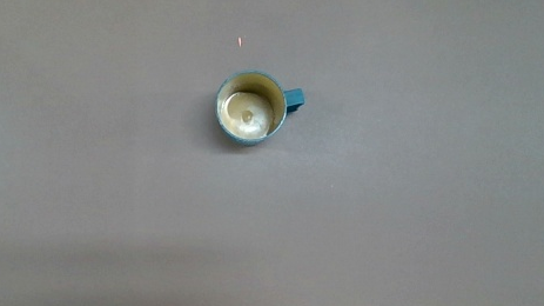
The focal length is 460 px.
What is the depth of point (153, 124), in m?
0.620
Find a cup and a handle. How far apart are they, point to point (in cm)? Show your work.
Cup: pixel (254, 105), depth ~ 60.1 cm
Handle: pixel (294, 98), depth ~ 56.6 cm
Difference in the image plane ~ 4.8 cm
Depth difference = 60.1 - 56.6 = 3.5 cm
Distance = sqrt(difference in the image plane**2 + depth difference**2) = sqrt(4.8**2 + 3.5**2) = 5.9 cm
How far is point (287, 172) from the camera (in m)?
0.619
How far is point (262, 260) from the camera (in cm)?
62.6
